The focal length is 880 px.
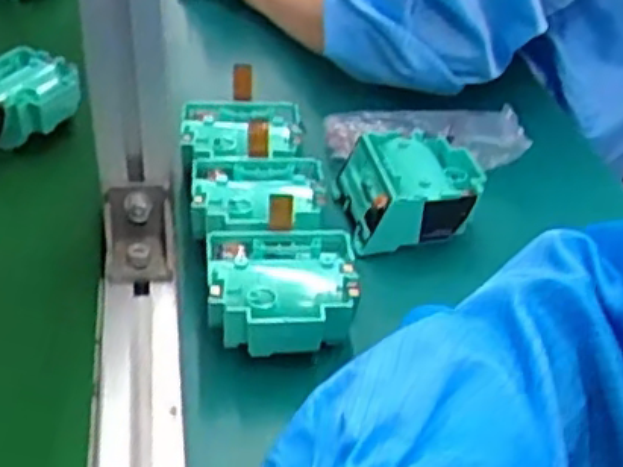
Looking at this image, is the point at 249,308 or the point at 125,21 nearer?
the point at 249,308

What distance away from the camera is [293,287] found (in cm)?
43.7

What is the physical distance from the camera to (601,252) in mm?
365

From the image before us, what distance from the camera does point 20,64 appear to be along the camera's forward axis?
2.042 feet

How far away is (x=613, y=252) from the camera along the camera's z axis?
14.15 inches

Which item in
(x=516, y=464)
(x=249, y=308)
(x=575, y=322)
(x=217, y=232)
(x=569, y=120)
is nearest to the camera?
(x=516, y=464)

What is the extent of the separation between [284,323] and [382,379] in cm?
10.3

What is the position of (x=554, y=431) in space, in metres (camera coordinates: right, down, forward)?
(0.088, 0.072, 0.316)

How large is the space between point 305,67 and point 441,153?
23.1 centimetres

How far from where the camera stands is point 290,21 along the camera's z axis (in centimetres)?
72.5

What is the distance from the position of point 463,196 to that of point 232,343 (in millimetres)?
161

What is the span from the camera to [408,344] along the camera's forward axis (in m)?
0.33

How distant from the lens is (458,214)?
50.6 centimetres

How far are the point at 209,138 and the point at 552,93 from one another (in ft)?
1.11

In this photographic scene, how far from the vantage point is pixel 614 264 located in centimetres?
35.5

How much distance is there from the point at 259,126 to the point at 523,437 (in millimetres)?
299

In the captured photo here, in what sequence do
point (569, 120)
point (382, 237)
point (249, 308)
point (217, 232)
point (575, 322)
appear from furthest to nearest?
point (569, 120) > point (382, 237) > point (217, 232) > point (249, 308) > point (575, 322)

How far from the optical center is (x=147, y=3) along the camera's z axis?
488 millimetres

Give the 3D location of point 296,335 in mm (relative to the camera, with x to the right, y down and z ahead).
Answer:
(-7, 48, 414)

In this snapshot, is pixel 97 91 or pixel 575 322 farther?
pixel 97 91

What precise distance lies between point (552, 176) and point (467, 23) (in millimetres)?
213

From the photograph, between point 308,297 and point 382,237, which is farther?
point 382,237

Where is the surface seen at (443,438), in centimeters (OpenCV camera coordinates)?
(4.4, 6.9, 29.3)
